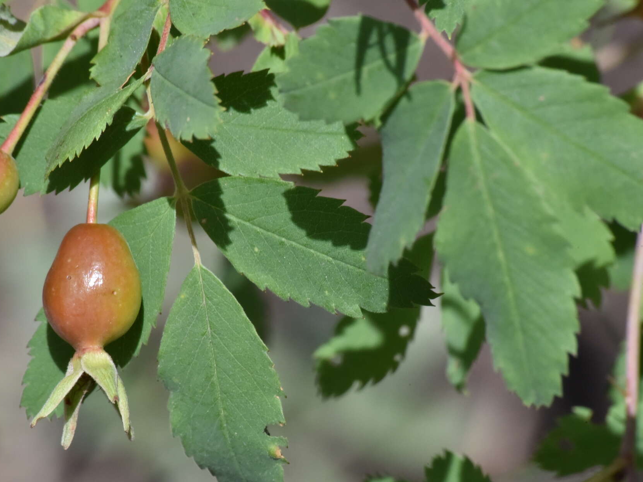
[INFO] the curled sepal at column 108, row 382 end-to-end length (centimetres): 1.2
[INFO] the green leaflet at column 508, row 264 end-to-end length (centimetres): 3.4
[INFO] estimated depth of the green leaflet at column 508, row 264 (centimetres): 11.9
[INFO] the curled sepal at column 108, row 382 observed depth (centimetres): 13.0
